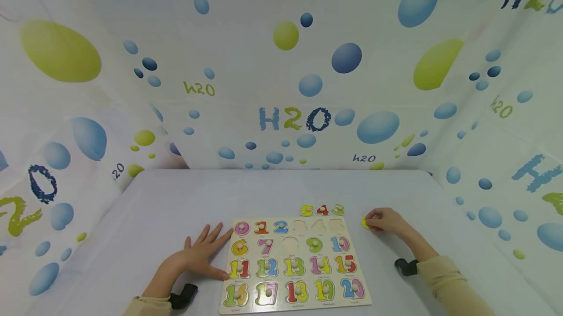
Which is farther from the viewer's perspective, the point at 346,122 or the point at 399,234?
the point at 346,122

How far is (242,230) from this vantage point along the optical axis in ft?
1.725

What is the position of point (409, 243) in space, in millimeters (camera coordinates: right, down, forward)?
(264, 209, 457)

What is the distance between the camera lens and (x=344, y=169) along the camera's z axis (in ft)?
2.508

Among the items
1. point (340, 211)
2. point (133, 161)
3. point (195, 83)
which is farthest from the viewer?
point (133, 161)

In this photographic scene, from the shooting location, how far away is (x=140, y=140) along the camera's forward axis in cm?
63.7

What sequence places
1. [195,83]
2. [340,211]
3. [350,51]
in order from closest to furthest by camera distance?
[350,51] < [195,83] < [340,211]

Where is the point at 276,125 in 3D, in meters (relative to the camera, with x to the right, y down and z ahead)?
(-0.033, -0.099, 0.598)

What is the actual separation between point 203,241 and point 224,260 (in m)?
0.069

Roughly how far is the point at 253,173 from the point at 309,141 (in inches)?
9.05

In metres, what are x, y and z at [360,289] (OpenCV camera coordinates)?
(0.150, 0.304, 0.436)

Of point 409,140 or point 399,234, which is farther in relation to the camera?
point 409,140

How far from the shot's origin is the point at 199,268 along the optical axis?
1.353ft

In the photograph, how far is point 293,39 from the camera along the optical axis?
1.415 feet

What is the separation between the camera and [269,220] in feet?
1.827

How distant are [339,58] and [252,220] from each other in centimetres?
48.6

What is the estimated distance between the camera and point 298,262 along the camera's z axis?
471 mm

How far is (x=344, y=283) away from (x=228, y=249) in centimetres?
26.7

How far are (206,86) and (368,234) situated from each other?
22.86 inches

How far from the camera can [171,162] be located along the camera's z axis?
0.720 m

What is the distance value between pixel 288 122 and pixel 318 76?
0.510 ft

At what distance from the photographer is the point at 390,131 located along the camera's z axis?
0.615 m
